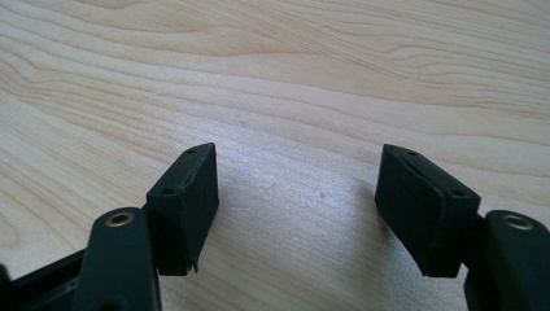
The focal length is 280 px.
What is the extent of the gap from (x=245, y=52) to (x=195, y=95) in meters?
0.04

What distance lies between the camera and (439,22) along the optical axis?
15.8 cm

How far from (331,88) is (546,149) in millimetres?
94

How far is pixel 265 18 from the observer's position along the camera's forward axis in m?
0.16

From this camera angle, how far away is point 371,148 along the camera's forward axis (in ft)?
0.39

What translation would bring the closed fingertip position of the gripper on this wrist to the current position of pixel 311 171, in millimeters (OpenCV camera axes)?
(6, -2, 1)

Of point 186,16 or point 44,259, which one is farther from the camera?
point 186,16

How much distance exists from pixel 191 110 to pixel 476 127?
128 mm

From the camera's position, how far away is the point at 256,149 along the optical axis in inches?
4.64

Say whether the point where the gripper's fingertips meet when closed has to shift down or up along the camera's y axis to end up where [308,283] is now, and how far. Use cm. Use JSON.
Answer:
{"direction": "down", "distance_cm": 3.4}

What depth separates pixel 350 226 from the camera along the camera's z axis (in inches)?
4.04

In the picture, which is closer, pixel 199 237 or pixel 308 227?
pixel 199 237

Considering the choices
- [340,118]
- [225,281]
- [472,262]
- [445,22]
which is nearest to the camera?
[472,262]

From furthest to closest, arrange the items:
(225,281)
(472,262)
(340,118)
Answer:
(340,118), (225,281), (472,262)

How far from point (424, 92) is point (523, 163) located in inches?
1.93

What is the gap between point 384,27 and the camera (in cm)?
15.6

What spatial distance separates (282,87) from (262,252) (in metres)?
0.08

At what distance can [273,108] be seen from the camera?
128mm

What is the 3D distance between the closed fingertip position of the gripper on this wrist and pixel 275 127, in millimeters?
25

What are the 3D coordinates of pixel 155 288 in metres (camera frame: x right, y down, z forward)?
(-0.020, 0.023, 0.048)

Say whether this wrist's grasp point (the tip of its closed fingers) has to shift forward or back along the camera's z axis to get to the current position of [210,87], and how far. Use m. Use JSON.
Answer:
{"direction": "forward", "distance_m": 0.022}

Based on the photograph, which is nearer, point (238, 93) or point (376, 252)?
point (376, 252)

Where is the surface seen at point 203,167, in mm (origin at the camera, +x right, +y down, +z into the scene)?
(-20, 3, 79)

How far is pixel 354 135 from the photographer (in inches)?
4.78

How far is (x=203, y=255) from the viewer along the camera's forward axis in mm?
98

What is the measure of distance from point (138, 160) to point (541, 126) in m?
0.18

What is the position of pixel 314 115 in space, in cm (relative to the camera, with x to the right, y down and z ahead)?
(1.8, -1.8, 12.6)
